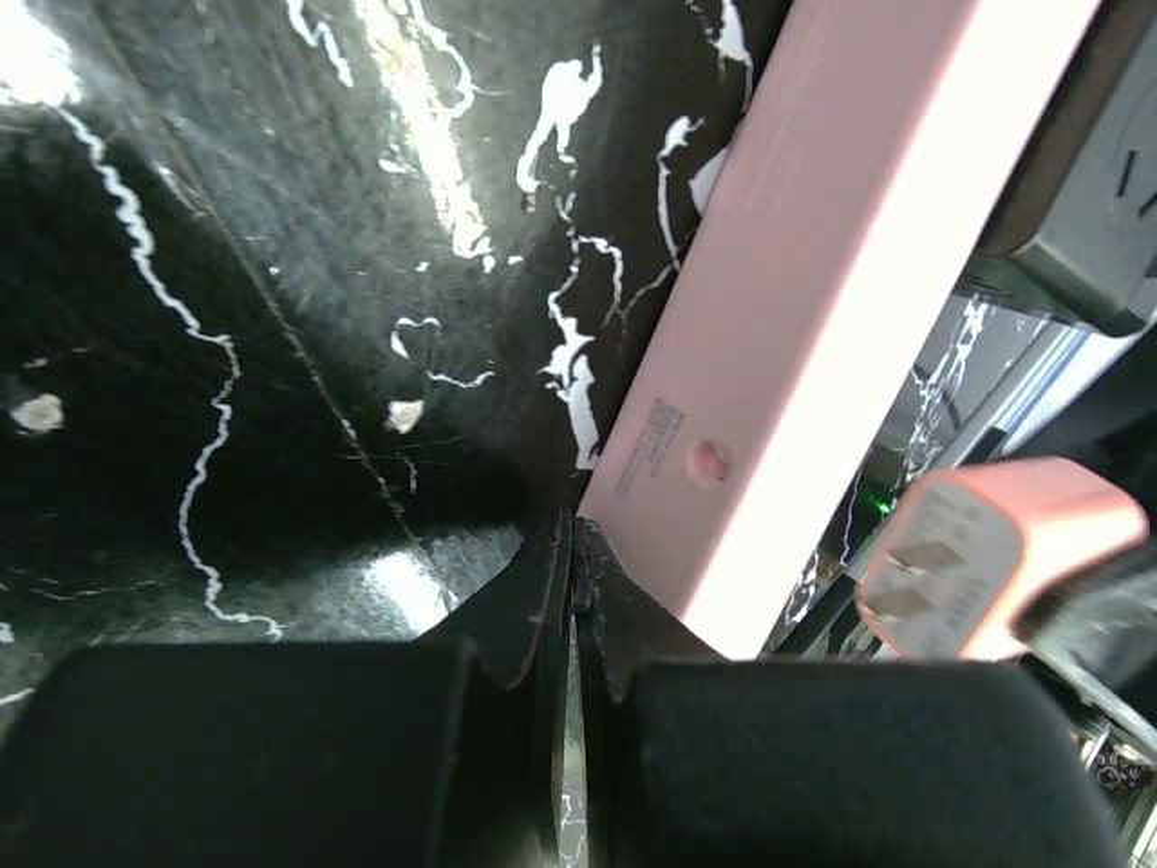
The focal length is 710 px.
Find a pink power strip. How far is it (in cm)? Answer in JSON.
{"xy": [886, 131], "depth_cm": 11.4}
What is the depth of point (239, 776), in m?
0.03
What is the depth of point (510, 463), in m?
0.14
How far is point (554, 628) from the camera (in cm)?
8.6
